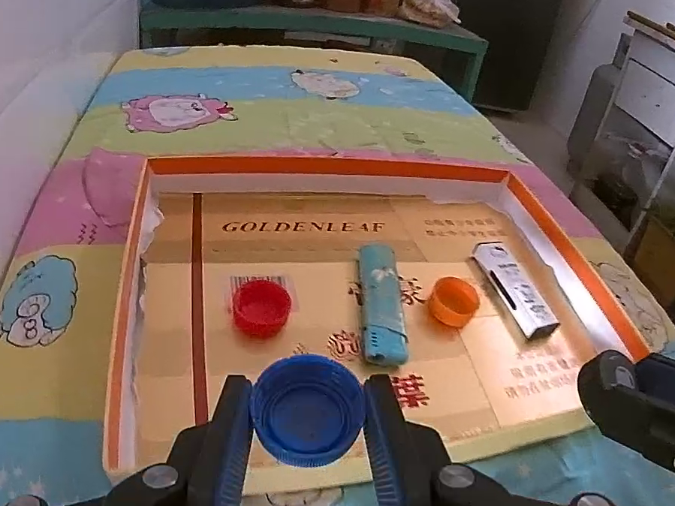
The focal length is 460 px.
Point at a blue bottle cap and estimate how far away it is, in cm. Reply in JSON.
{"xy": [308, 405], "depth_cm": 12.5}
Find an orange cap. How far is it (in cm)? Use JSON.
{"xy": [454, 300], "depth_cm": 27.2}
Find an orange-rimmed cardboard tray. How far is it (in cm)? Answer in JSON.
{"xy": [124, 285], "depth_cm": 22.0}
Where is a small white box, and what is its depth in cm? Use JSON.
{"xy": [514, 289], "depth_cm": 28.0}
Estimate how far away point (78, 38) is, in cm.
41.9
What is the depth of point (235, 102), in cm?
48.5
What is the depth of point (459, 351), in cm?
25.2
